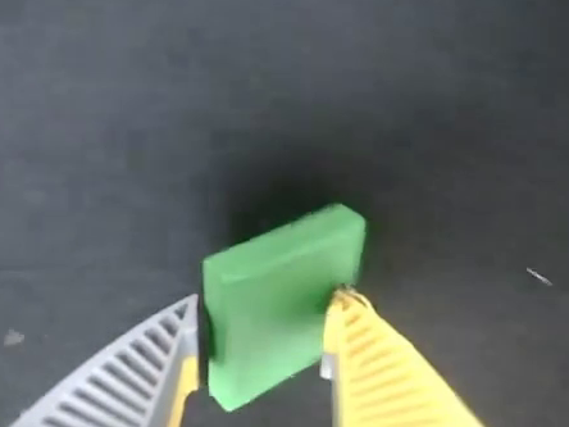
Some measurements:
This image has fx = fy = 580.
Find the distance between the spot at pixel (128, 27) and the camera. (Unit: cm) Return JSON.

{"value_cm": 10.1}

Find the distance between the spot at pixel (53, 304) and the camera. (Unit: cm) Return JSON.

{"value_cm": 12.8}

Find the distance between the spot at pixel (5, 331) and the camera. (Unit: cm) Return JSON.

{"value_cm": 13.1}

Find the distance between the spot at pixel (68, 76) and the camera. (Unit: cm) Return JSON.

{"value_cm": 10.4}

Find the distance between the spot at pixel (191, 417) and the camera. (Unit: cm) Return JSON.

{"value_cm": 15.1}

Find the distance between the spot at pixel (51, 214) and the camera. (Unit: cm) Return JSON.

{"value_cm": 11.8}

